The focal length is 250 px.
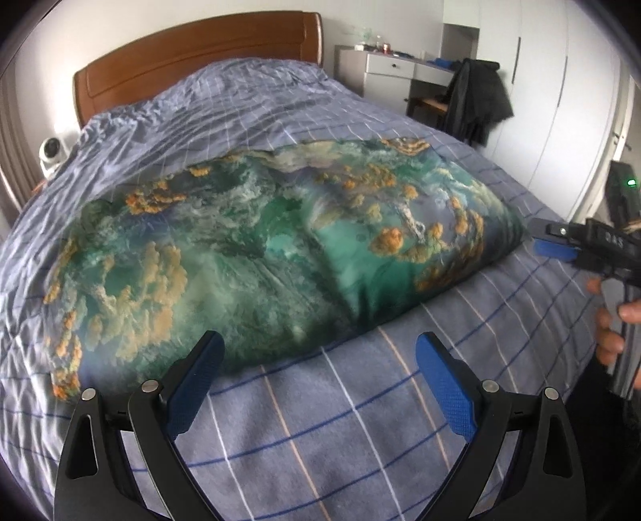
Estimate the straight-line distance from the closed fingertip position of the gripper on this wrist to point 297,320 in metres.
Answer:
0.03

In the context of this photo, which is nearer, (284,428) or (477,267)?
(284,428)

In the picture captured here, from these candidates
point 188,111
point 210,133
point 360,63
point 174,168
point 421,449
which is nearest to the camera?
point 421,449

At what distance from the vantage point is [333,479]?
10.9 cm

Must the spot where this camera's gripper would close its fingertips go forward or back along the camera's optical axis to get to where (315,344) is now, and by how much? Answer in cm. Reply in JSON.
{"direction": "forward", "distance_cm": 3.6}

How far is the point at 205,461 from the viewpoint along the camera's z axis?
10.8 centimetres

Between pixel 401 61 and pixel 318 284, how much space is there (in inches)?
74.34

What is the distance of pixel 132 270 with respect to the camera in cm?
16.1

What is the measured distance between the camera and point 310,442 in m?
0.12

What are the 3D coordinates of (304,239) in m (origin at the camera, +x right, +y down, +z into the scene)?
(-0.011, -0.021, 0.187)

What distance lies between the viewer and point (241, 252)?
17.8 centimetres

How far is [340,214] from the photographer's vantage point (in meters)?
0.20

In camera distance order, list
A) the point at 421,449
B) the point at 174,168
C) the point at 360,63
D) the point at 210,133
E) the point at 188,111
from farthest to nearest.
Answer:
the point at 360,63
the point at 188,111
the point at 210,133
the point at 174,168
the point at 421,449

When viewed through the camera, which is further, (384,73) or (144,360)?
(384,73)

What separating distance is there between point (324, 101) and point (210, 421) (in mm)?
998

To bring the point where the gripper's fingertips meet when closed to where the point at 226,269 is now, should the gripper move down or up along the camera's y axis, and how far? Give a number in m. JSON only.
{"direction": "up", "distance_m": 0.033}

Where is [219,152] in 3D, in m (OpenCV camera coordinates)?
(-0.206, -0.236, 0.451)

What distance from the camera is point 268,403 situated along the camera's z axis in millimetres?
141

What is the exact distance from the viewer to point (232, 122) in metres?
0.62

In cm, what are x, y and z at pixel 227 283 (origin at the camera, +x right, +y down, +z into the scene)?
(-6.2, 1.2, 16.1)

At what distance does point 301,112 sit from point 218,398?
78.2 centimetres

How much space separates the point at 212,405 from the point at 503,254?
12.94 inches

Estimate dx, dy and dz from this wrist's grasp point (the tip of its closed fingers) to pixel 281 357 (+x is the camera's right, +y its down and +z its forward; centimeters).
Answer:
(-2.5, 2.7, 3.0)

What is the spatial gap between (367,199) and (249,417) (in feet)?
0.66

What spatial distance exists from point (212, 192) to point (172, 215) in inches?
1.92

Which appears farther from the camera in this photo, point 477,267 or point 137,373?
point 477,267

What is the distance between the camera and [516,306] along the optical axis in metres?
0.18
